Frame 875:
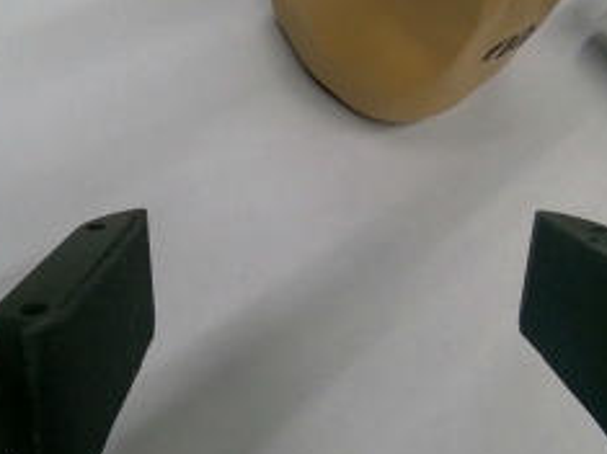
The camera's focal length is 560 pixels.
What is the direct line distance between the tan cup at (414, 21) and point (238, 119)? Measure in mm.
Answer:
54
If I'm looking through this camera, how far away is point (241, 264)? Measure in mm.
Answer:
143
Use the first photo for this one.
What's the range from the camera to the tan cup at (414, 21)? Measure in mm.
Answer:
138
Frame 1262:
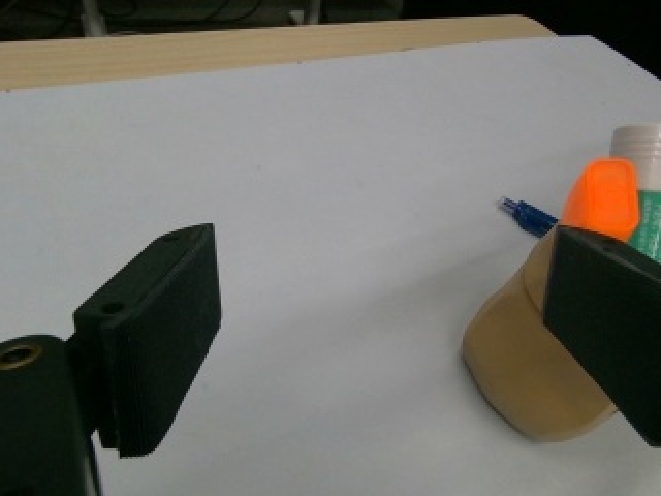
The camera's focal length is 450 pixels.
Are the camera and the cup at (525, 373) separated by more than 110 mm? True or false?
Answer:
True
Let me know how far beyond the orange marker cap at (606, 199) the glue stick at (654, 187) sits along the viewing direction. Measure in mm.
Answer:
37
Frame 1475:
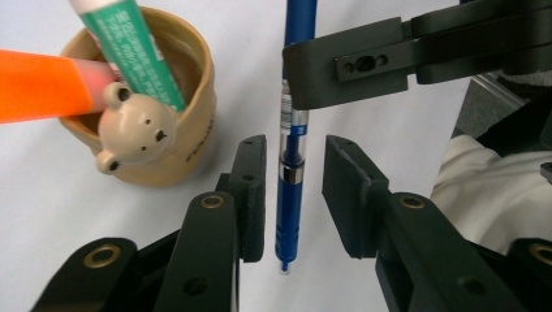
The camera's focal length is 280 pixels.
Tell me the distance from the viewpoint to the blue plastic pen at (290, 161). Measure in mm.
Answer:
117
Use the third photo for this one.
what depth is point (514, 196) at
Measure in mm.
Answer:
252
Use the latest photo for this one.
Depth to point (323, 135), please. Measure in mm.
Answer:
233
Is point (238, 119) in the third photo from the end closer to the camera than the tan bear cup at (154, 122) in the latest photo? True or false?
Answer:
False
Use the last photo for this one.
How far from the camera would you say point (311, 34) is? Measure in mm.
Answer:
103
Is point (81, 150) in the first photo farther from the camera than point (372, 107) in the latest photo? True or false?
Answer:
False
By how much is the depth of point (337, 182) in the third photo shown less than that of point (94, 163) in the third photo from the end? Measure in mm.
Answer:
44
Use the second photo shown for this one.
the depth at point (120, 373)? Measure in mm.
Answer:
70
